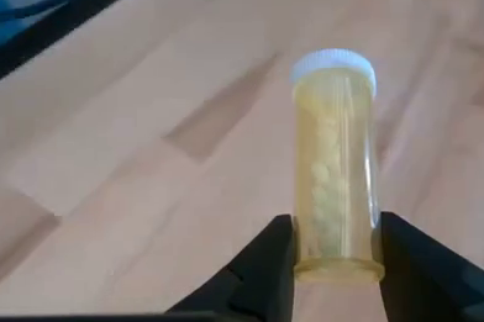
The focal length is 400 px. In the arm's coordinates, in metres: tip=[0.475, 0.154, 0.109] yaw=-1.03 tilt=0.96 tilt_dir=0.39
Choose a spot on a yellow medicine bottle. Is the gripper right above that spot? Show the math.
Yellow medicine bottle: pixel (332, 167)
Going straight down, the gripper lands at: (338, 229)
Error right in the picture ≈ -0.005 m
Error up in the picture ≈ 0.010 m
Picture right, in the arm's axes = (cos(yaw), sin(yaw)) = (cos(-1.03), sin(-1.03)) = (0.515, -0.857)
Picture up, in the arm's axes = (-sin(yaw), cos(yaw)) = (0.857, 0.515)
Move = error right × picture right + error up × picture up = -0.005 × (0.515, -0.857) + 0.010 × (0.857, 0.515) = (0.006, 0.009) m
Target = tip + move = (0.475, 0.154) + (0.006, 0.009) = (0.481, 0.163) m
Distance to move = √(0.006² + 0.009²) = 0.011 m
Lined up (within 0.02 m)? 0.011 < 0.02, so yes
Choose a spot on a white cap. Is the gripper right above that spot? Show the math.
White cap: pixel (332, 64)
Going straight down, the gripper lands at: (338, 229)
Error right in the picture ≈ -0.006 m
Error up in the picture ≈ 0.043 m
Picture right, in the arm's axes = (cos(yaw), sin(yaw)) = (cos(-1.03), sin(-1.03)) = (0.515, -0.857)
Picture up, in the arm's axes = (-sin(yaw), cos(yaw)) = (0.857, 0.515)
Move = error right × picture right + error up × picture up = -0.006 × (0.515, -0.857) + 0.043 × (0.857, 0.515) = (0.034, 0.027) m
Target = tip + move = (0.475, 0.154) + (0.034, 0.027) = (0.509, 0.181) m
Distance to move = √(0.034² + 0.027²) = 0.043 m
Lined up (within 0.02 m)? 0.043 ≥ 0.02, so no
